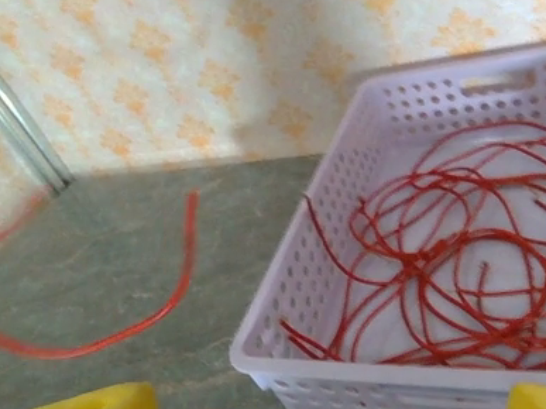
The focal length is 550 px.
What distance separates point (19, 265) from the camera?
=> 69.8 cm.
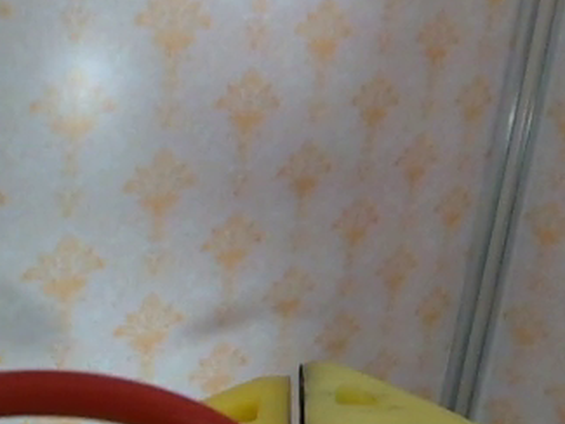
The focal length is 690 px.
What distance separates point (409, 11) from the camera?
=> 61.4 cm.
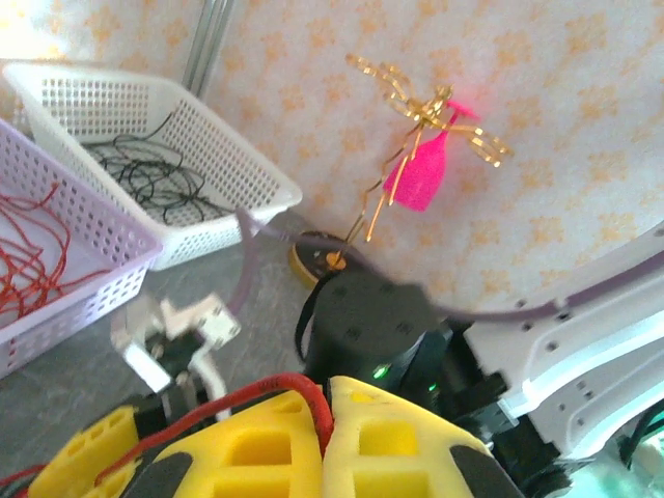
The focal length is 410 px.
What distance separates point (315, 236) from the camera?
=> 73.8 cm.
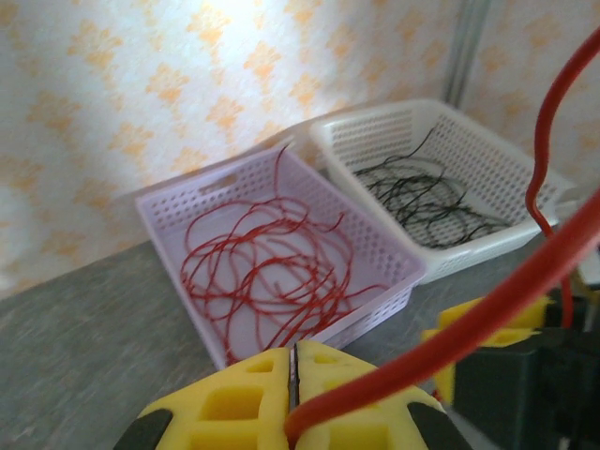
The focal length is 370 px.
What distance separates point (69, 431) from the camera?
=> 38.7 cm.
